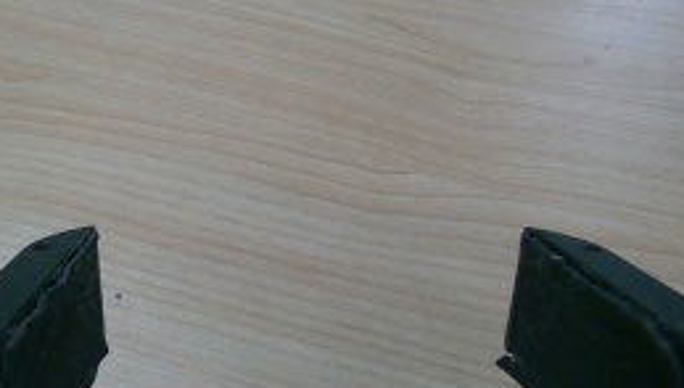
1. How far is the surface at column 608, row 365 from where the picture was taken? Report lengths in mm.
About 80 mm.
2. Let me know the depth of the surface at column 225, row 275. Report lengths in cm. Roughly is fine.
About 17 cm.
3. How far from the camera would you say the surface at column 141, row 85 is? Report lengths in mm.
About 224 mm.
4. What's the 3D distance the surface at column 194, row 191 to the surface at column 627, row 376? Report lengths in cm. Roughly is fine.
About 14 cm.
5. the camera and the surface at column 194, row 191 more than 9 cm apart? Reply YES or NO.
YES.
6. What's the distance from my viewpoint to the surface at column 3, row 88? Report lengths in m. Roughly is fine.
About 0.21 m.
